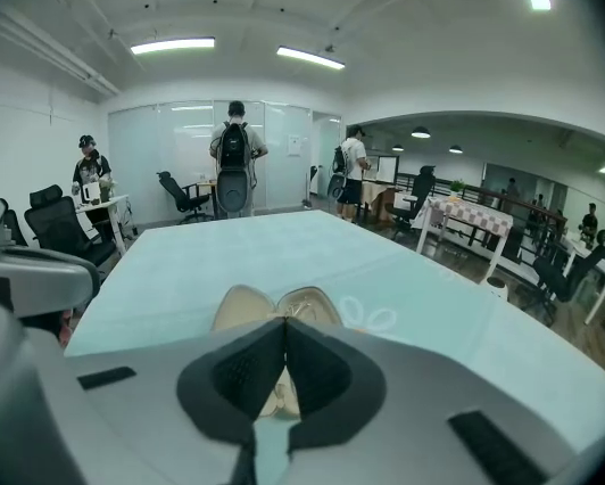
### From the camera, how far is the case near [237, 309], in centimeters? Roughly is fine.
around 20 centimeters

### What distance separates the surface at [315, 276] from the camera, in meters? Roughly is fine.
around 0.35 meters

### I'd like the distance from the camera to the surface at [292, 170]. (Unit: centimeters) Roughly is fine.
around 365 centimeters

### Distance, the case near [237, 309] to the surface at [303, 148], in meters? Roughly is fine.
around 4.01 meters

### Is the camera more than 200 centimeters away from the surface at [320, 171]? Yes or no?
yes

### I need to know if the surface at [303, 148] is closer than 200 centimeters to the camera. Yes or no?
no

